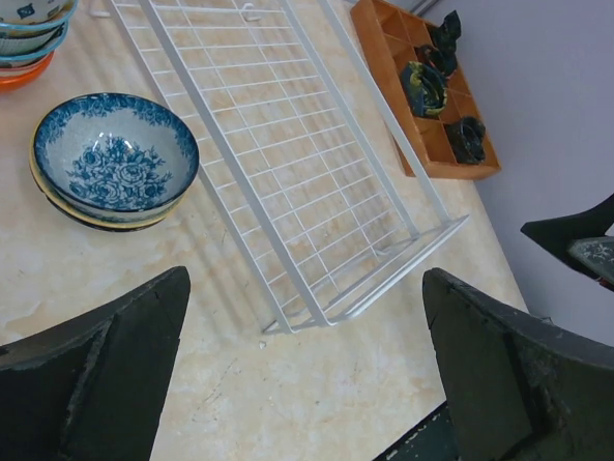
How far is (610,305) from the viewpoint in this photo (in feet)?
2.466

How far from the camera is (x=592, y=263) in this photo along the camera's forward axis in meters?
0.358

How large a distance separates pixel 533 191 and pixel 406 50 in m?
0.380

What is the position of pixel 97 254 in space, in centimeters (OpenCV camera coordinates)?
(-18.5, 2.1, 35.4)

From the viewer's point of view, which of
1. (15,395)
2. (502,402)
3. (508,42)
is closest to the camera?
(15,395)

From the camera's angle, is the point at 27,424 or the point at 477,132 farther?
the point at 477,132

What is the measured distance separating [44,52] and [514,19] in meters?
0.833

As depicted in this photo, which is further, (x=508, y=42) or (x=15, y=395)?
(x=508, y=42)

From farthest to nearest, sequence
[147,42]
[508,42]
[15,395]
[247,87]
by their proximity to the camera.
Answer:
1. [508,42]
2. [247,87]
3. [147,42]
4. [15,395]

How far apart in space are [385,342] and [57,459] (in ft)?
1.611

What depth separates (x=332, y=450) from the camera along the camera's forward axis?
0.431 meters

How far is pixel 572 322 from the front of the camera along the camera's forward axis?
80.1cm

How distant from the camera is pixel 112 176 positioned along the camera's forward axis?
13.58 inches

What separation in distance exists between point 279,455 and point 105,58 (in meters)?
0.444

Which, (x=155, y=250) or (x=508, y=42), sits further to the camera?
(x=508, y=42)

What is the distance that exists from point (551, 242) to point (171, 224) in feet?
1.346

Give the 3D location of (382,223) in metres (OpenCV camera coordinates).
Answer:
(0.113, -0.011, 0.608)

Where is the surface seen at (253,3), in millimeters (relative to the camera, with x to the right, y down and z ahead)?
(-81, -341, 600)

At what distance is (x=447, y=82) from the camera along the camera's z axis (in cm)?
82.8

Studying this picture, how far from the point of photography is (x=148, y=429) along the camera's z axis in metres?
0.113

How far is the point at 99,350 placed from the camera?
86 mm

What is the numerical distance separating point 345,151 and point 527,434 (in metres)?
0.556

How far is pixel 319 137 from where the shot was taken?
23.10 inches
